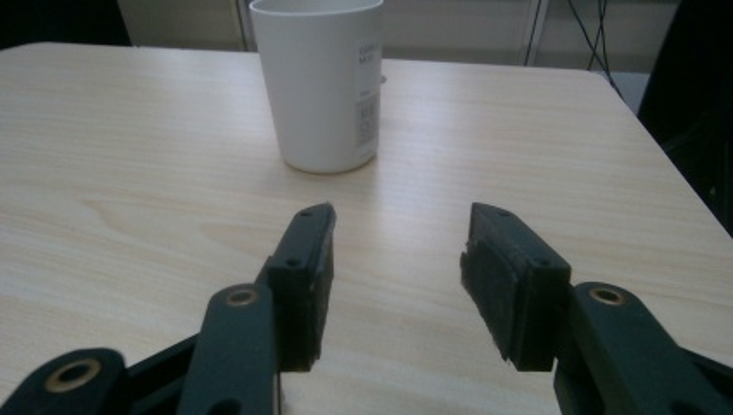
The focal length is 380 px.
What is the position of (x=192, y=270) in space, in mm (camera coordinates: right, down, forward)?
(-84, 30, 182)

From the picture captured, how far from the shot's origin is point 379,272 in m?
0.178

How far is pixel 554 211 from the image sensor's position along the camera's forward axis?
0.698 feet

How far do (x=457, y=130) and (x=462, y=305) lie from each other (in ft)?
0.570

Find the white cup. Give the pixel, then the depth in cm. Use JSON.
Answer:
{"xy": [324, 82], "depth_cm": 20.8}

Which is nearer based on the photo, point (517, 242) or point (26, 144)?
point (517, 242)

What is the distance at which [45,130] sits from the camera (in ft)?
1.029

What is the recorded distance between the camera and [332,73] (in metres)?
0.206

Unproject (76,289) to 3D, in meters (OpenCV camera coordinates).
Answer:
(-0.134, 0.038, 0.173)

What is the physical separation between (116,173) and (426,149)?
0.216 metres

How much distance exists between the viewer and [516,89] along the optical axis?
37.3 centimetres

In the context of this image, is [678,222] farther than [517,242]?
Yes

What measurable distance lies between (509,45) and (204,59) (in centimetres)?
130.7

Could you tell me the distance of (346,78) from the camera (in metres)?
0.210

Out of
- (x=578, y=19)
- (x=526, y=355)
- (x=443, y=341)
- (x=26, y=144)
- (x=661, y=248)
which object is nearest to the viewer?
(x=526, y=355)

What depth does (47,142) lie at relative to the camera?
0.965 feet

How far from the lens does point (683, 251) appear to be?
18.6 cm

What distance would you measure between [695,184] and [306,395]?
1.351 meters
